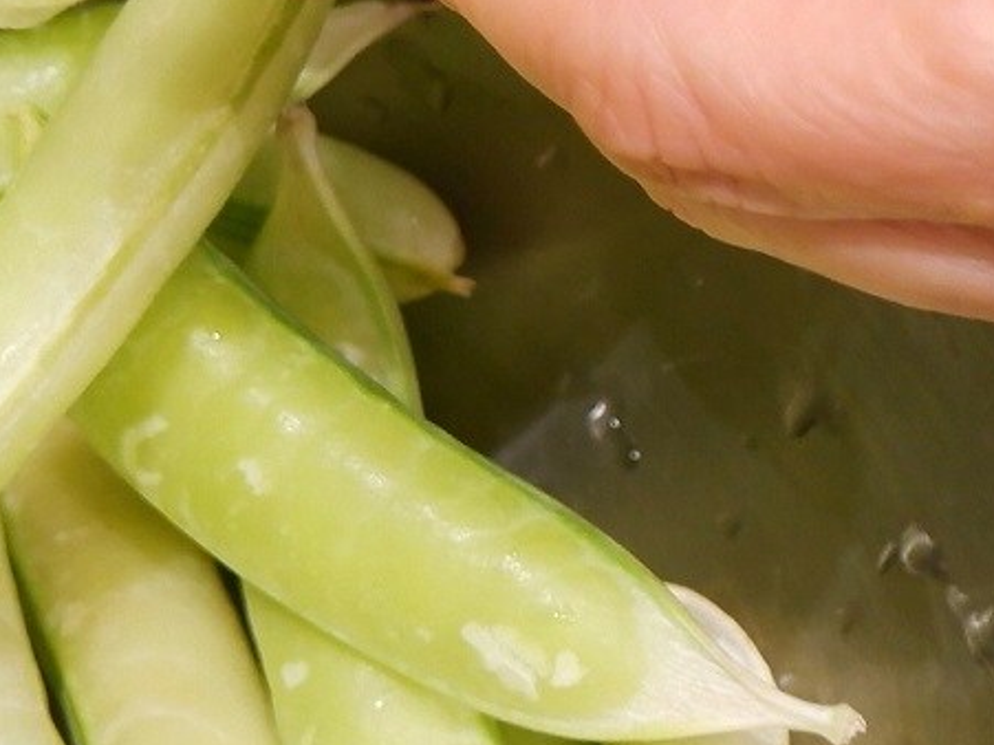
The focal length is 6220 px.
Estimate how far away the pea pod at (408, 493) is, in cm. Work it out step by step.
Endpoints: (183, 264), (850, 742)
Physical size ≈ 5.9 cm
Size in pixels = √((850 − 183)² + (742 − 264)²) = 821 px
Depth = focal length × physical size ÷ size in pixels = 6220 × 5.9 ÷ 821 = 44.7 cm
